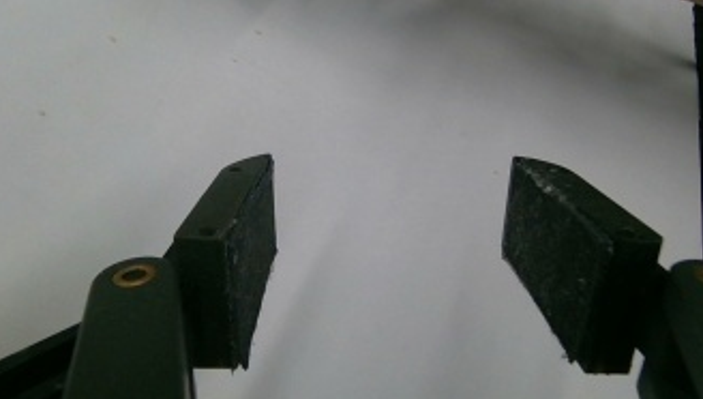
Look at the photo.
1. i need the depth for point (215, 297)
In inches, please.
2.9
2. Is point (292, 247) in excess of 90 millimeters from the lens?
yes
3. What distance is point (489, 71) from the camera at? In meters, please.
0.265
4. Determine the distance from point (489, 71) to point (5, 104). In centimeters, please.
23.5
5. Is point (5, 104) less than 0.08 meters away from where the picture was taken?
no
